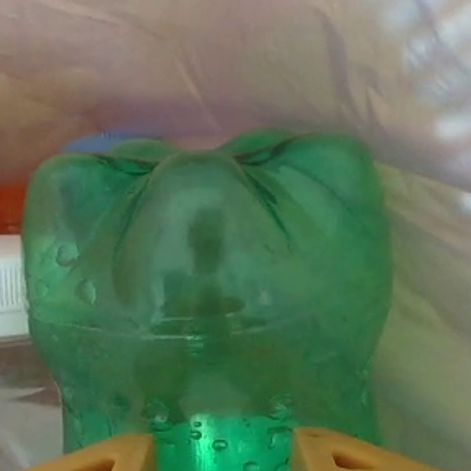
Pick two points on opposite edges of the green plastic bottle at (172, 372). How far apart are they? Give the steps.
Physical size ≈ 5.3 cm
Edges: (58, 382), (372, 356)
Size in the image = √((372 − 58)² + (382 − 356)²) = 315 px
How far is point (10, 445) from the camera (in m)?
0.135
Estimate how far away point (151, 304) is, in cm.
9.7
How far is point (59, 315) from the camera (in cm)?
10.3
